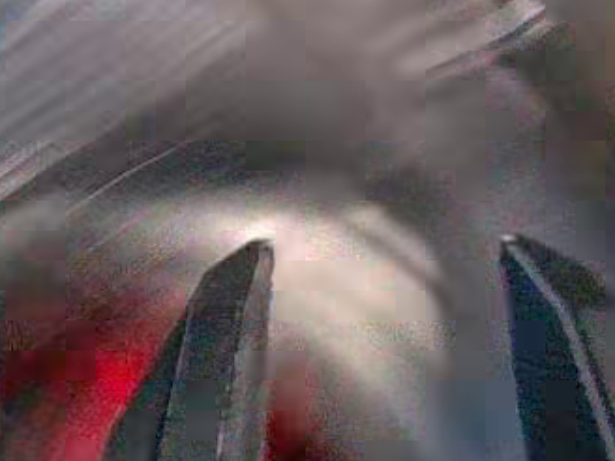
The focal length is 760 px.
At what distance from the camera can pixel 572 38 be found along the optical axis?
1.178 feet

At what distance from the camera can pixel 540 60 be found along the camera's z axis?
370mm

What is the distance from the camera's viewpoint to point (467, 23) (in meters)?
0.389

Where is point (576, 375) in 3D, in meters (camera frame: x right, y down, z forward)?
(0.028, 0.015, 0.081)

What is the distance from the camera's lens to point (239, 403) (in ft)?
0.263

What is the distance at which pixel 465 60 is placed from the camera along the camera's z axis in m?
0.381

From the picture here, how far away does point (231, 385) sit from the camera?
0.082 meters

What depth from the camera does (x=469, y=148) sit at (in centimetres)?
36.8

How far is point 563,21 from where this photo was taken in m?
0.362

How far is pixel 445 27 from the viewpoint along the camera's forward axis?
38.7 cm

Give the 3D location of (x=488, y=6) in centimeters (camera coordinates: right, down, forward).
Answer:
(9.5, -11.7, 38.9)
